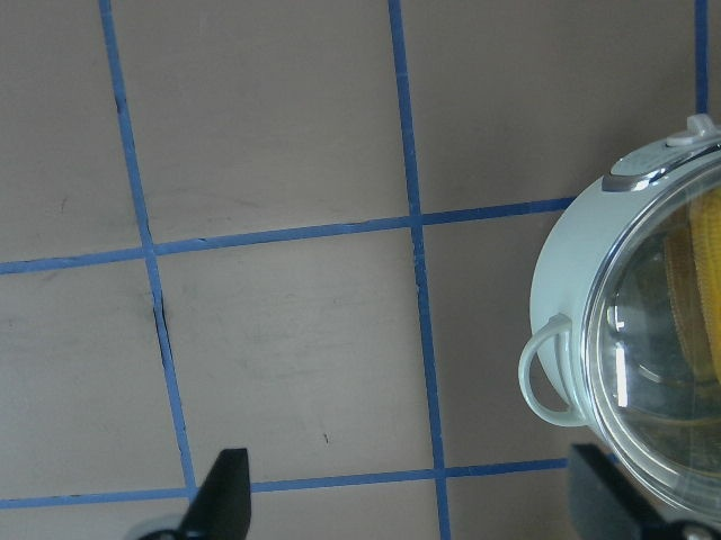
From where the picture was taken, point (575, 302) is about 33.6 cm away.
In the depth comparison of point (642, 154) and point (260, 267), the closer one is point (642, 154).
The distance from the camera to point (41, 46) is 44.1 cm.
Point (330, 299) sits 46.3 cm from the camera.
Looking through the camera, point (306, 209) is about 45.1 cm away.
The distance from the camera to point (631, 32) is 41.5 cm.
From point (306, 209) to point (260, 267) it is 6.6 cm.
